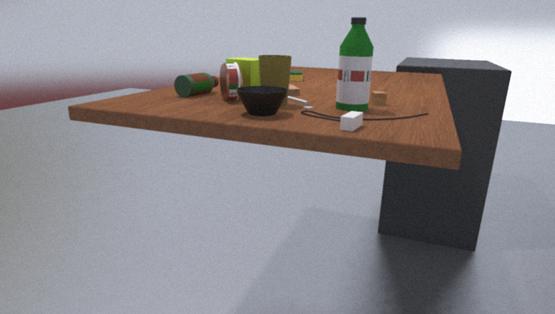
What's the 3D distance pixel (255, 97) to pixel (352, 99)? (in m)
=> approximately 0.21 m
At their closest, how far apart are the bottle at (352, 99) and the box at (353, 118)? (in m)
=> approximately 0.12 m
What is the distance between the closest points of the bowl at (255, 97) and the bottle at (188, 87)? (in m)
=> approximately 0.18 m
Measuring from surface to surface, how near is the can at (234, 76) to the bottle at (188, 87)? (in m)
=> approximately 0.05 m
